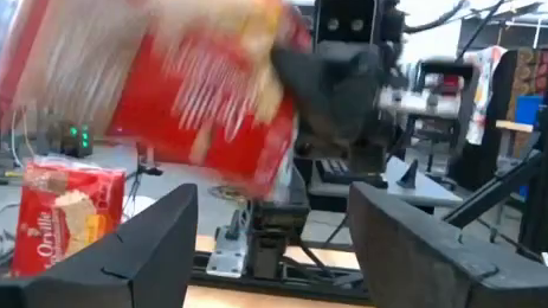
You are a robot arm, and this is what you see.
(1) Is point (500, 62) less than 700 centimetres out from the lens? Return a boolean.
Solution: true
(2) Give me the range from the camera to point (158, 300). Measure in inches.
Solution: 2.8 inches.
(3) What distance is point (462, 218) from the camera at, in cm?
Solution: About 53.5 centimetres from the camera.
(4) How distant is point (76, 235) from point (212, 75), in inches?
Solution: Roughly 14.2 inches in a straight line.
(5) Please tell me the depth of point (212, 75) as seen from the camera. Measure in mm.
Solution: 168 millimetres.
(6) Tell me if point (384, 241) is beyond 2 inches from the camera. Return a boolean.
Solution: true
